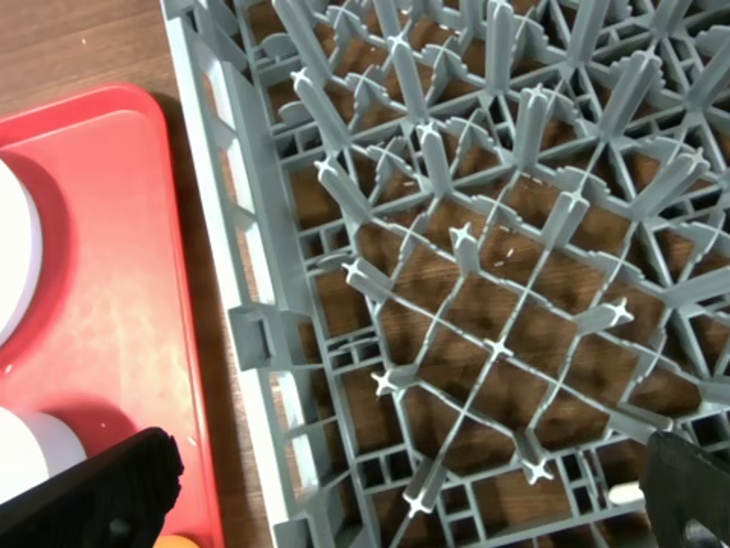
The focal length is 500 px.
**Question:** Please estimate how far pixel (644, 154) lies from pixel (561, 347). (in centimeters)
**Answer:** I get 12.6 cm.

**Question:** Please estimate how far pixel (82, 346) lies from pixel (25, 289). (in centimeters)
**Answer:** I get 5.7 cm.

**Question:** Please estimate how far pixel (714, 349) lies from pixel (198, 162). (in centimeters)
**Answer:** I get 29.3 cm.

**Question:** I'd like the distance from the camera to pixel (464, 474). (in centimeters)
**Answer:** 28.2 cm.

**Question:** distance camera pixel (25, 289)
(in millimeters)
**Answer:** I'd say 365 mm.

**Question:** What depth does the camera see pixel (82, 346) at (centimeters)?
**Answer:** The depth is 36.1 cm.

